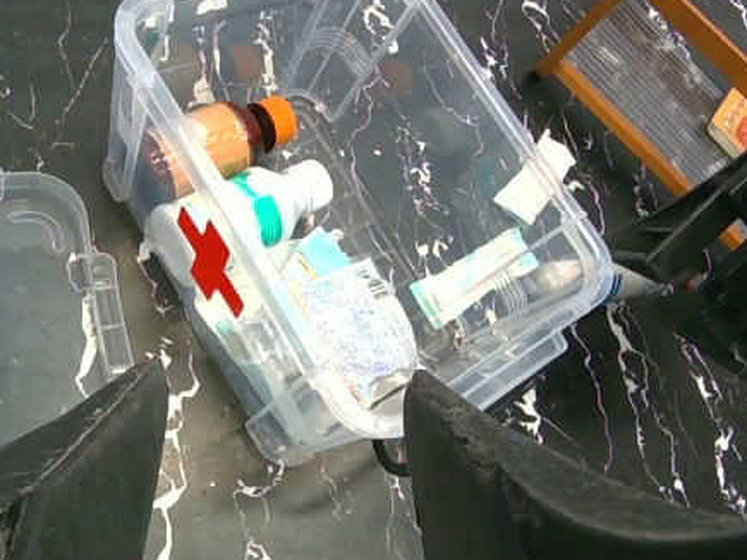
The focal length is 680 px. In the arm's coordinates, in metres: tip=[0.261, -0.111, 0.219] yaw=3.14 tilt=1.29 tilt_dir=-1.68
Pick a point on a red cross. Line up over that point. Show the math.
Red cross: pixel (212, 255)
Going straight down, the gripper lands at: (144, 492)
Offset right in the picture ≈ 0.012 m
Offset up in the picture ≈ 0.099 m
Picture right, in the arm's axes = (cos(yaw), sin(yaw)) = (cos(3.14), sin(3.14)) = (-1.000, 0.002)
Picture up, in the arm's axes = (-sin(yaw), cos(yaw)) = (-0.002, -1.000)
Move = offset right · picture right + offset up · picture up = 0.012 · (-1.000, 0.002) + 0.099 · (-0.002, -1.000) = (-0.012, -0.099) m
Target = tip + move = (0.261, -0.111) + (-0.012, -0.099) = (0.249, -0.210) m
Distance to move = √((-0.012)² + (-0.099)²) = 0.100 m
Already lined up (within 0.02 m)? 0.100 ≥ 0.02, so no
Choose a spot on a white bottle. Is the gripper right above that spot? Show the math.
White bottle: pixel (265, 200)
Going straight down, the gripper lands at: (144, 492)
Offset right in the picture ≈ 0.044 m
Offset up in the picture ≈ 0.148 m
Picture right, in the arm's axes = (cos(yaw), sin(yaw)) = (cos(3.14), sin(3.14)) = (-1.000, 0.002)
Picture up, in the arm's axes = (-sin(yaw), cos(yaw)) = (-0.002, -1.000)
Move = offset right · picture right + offset up · picture up = 0.044 · (-1.000, 0.002) + 0.148 · (-0.002, -1.000) = (-0.044, -0.148) m
Target = tip + move = (0.261, -0.111) + (-0.044, -0.148) = (0.217, -0.259) m
Distance to move = √((-0.044)² + (-0.148)²) = 0.154 m
Lined up (within 0.02 m)? 0.154 ≥ 0.02, so no
